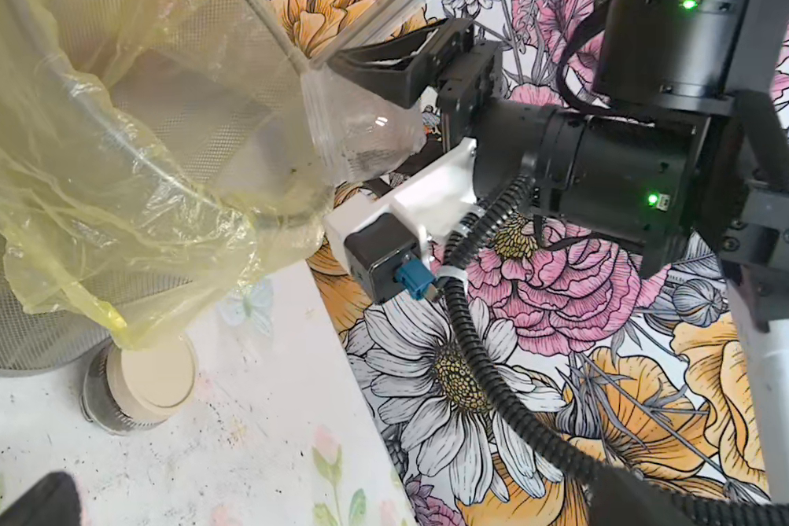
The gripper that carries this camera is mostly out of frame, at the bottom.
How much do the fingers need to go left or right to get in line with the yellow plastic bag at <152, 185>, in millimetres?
89 mm to the left
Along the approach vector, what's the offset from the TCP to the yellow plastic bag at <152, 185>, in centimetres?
16.1 cm
